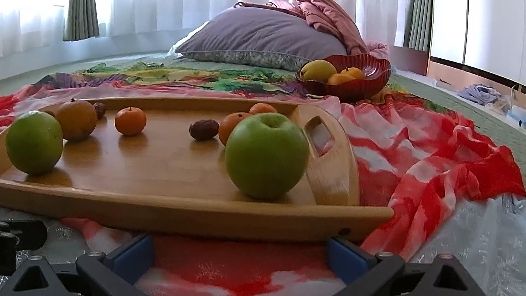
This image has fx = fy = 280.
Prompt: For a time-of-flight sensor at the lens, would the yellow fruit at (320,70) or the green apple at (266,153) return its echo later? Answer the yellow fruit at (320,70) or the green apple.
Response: the yellow fruit

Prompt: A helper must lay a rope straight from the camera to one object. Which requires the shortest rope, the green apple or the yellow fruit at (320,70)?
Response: the green apple

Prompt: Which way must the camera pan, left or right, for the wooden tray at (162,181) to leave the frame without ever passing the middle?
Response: right

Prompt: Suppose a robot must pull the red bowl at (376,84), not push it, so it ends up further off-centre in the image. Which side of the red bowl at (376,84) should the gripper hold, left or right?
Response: right

